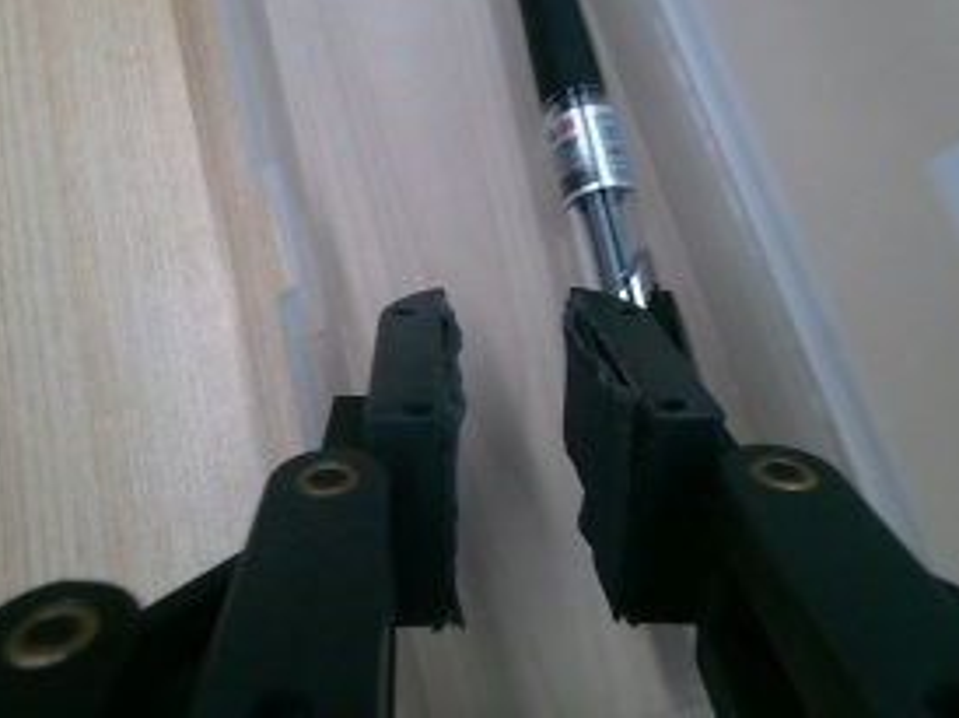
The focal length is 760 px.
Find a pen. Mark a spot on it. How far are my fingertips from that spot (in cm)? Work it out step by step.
Where the fingertips would meet: pixel (503, 341), depth ≈ 11.2 cm
Pen: pixel (596, 183), depth ≈ 13.0 cm
Ahead = object depth - fingertip depth = 13.0 - 11.2 = 1.8 cm
Right of the fingertips ≈ 1.7 cm
Down from the fingertips ≈ -2.6 cm
Total distance = √(ahead² + right² + down²) = √(1.8² + 1.7² + (-2.6)²) = 3.6 cm
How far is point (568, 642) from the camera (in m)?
0.11
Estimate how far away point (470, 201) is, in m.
0.14
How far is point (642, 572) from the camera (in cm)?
7.6
